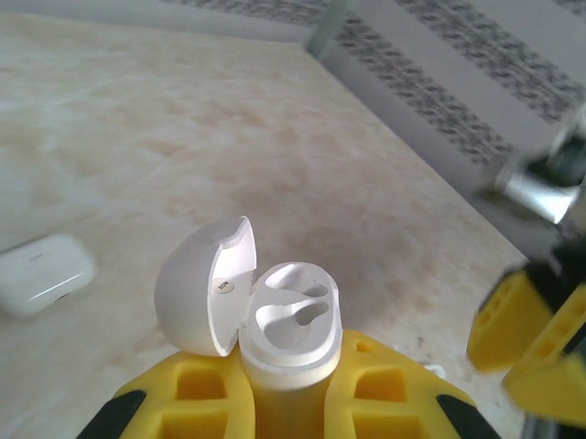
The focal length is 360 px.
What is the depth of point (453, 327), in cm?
41.8
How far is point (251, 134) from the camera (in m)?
0.485
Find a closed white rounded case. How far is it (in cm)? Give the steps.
Location: (41, 273)
Endpoints: (33, 242), (53, 302)
Span in pixels = √((53 - 33)² + (302 - 242)²) = 63 px
Physical span ≈ 4.4 cm
Distance = focal length × physical span / span in pixels = 360 × 4.4 / 63 = 25.1 cm
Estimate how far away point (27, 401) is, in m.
0.203
